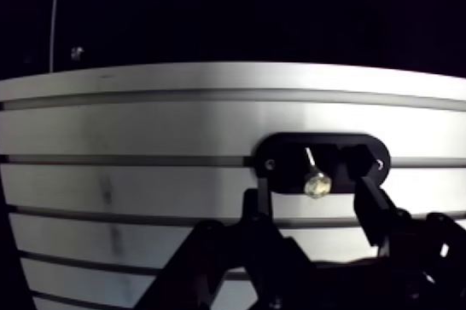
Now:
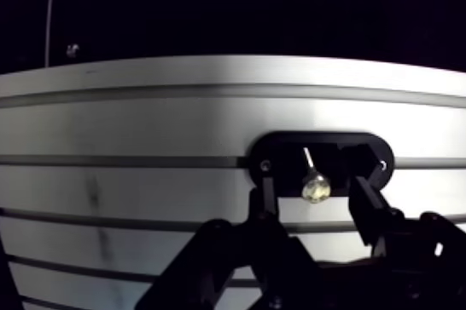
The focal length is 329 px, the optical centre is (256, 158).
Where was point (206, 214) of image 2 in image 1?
[211, 210]
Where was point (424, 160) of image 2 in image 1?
[419, 160]
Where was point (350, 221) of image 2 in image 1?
[352, 218]
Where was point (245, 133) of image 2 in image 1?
[251, 134]
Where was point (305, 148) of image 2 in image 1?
[306, 148]
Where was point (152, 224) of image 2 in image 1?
[162, 220]
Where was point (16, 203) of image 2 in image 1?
[30, 200]
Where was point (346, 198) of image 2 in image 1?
[349, 196]
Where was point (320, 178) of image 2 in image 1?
[321, 175]
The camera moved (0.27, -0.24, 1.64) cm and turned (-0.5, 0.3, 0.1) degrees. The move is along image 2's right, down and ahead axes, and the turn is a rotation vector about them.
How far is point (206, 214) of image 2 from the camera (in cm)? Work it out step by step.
Match in image 1: (211, 210)
Lens distortion: small
With the camera's turn undone = (211, 210) rotated by (0.5, -0.3, -0.1) degrees = (209, 207)
Parallax in y = 207 - 214 = -7 px, too small to triangulate
Depth ≈ 23.6 cm
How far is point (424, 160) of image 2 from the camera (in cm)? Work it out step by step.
Match in image 1: (419, 160)
Lens distortion: too large to triangulate
Depth ≈ 23.7 cm
